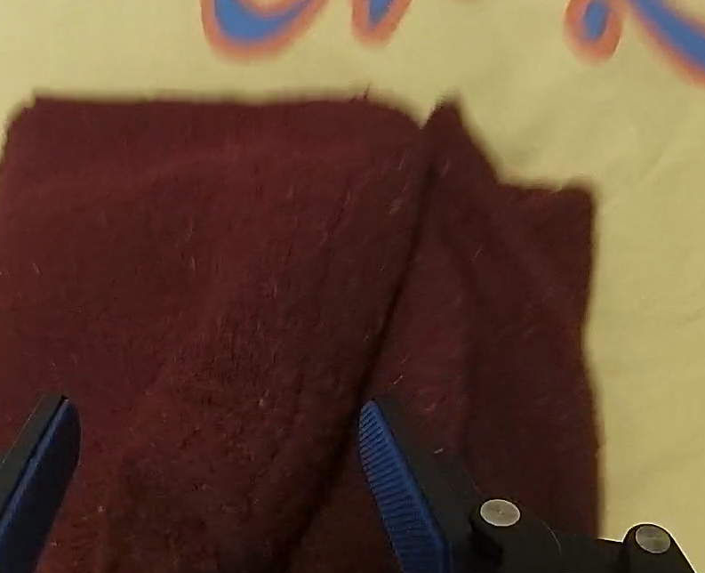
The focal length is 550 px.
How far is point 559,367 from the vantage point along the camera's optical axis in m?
0.188

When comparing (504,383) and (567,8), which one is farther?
(567,8)

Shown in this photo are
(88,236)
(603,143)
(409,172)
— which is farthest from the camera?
(603,143)

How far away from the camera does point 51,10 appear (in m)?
0.288

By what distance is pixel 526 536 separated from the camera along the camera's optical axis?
0.231 ft

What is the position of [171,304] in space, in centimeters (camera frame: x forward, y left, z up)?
(19.1, 6.5, -0.7)

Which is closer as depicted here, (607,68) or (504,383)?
(504,383)

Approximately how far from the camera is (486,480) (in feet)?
0.601

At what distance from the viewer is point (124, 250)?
0.198m

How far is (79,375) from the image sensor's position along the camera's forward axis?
0.657ft

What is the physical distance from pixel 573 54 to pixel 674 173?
7.7 centimetres

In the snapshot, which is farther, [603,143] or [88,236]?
[603,143]

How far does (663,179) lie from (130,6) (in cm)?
31.2

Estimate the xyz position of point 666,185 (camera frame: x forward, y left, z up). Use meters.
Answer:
(0.235, -0.157, 0.045)

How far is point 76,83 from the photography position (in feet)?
0.897

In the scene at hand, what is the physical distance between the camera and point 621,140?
0.240 metres

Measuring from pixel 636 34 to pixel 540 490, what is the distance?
0.763 feet

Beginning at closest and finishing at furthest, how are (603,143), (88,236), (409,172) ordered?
(409,172), (88,236), (603,143)

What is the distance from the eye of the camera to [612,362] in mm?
226

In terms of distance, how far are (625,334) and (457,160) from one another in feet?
0.376

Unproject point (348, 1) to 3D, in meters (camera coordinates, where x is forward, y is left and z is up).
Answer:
(0.266, -0.004, 0.151)

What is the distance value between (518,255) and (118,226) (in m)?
0.153

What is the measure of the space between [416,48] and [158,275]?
0.169 m
